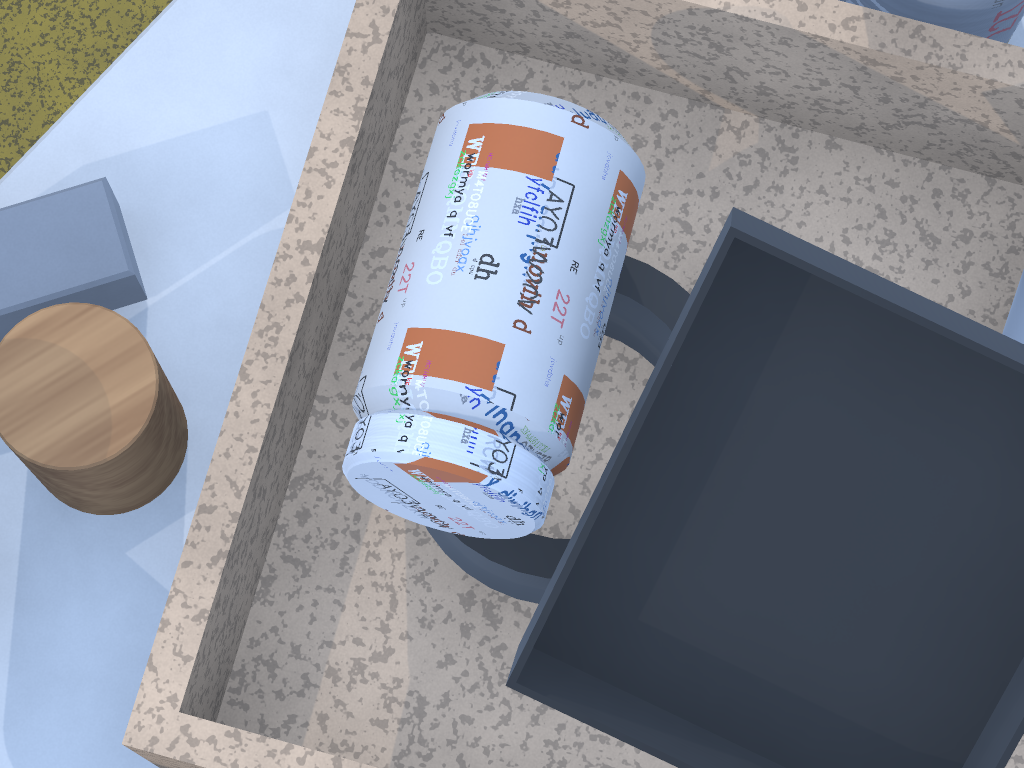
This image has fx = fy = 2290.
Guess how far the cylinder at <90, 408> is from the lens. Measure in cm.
That's 64.3 cm.
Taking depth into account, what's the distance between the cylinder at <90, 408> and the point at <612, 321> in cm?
approx 16.1 cm
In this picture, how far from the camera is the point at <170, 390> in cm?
I'd estimate 67.4 cm.
